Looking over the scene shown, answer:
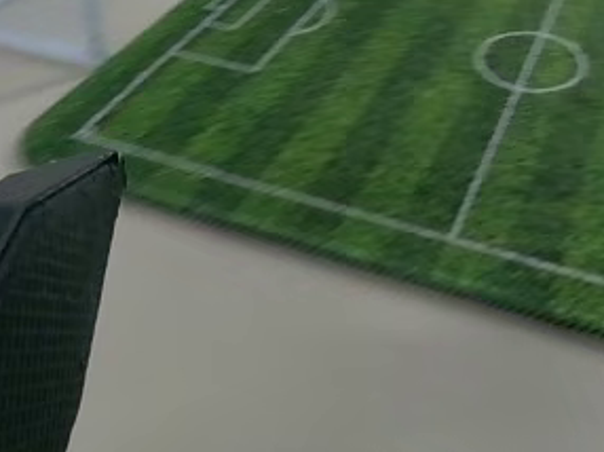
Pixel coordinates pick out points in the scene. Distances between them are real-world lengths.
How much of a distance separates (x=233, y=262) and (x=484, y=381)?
61 mm

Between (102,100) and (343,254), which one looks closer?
(343,254)

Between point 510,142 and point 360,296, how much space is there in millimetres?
65

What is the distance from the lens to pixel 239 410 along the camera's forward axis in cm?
16.1

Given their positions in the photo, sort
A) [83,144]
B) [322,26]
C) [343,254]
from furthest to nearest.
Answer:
1. [322,26]
2. [83,144]
3. [343,254]

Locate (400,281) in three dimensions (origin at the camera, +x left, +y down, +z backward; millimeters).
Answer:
(-21, 12, -182)

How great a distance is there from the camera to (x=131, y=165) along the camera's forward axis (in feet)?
0.702

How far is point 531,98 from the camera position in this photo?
230mm

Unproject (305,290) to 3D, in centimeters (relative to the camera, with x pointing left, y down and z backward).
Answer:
(-0.1, 1.3, -18.2)

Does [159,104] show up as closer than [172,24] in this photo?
Yes

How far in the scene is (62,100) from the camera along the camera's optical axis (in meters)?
0.238

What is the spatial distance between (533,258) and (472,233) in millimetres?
15

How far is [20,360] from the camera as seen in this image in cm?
7.4

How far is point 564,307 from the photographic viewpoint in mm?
171

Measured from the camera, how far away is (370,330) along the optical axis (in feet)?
0.567

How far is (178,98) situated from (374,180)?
2.59 inches

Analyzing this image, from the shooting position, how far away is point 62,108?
0.234m

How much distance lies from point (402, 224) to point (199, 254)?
0.046m

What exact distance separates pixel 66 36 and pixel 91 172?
0.627 feet

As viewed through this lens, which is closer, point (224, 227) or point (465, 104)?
point (224, 227)

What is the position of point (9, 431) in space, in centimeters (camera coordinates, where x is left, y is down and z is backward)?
(2.4, 1.7, -7.3)

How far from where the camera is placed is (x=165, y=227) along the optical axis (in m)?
0.199

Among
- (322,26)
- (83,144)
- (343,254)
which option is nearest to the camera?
(343,254)
